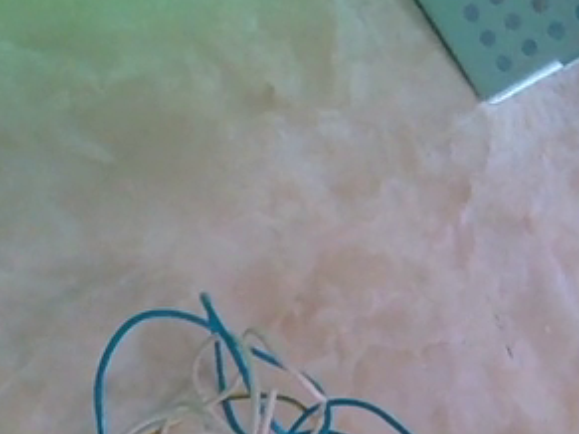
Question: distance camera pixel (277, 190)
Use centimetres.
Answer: roughly 28.6 centimeters

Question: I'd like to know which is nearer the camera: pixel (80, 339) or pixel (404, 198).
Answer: pixel (80, 339)

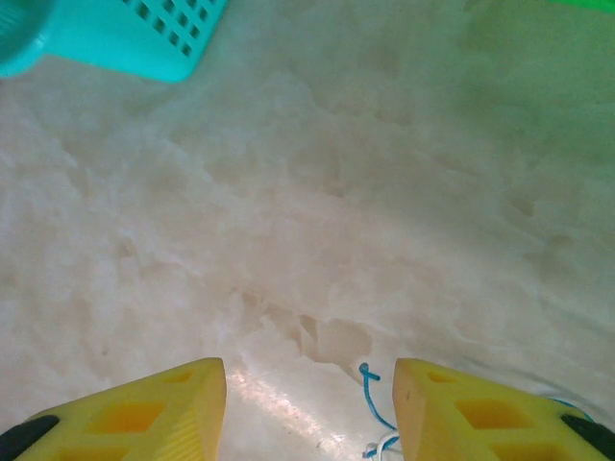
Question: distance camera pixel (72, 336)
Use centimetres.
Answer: roughly 25.5 centimeters

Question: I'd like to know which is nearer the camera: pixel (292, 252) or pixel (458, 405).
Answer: pixel (458, 405)

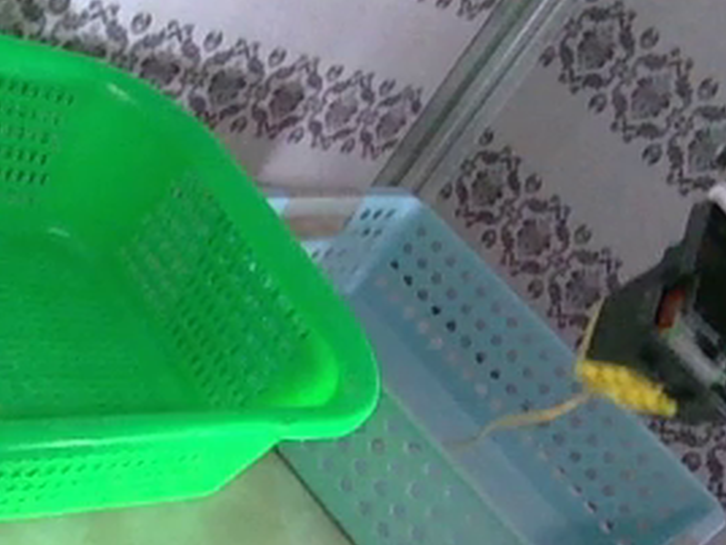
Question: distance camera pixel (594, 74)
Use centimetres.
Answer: roughly 84.0 centimeters

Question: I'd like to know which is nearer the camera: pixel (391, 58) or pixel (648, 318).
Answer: pixel (648, 318)

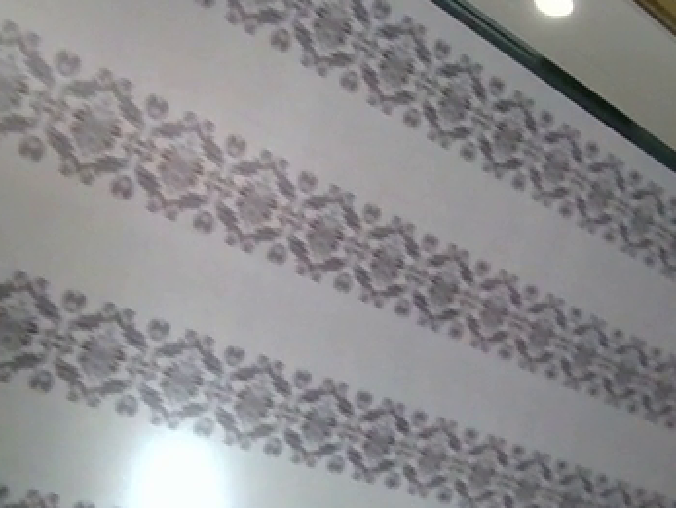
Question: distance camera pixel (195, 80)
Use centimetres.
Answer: roughly 49.9 centimeters

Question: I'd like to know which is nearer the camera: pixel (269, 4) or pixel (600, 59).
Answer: pixel (269, 4)

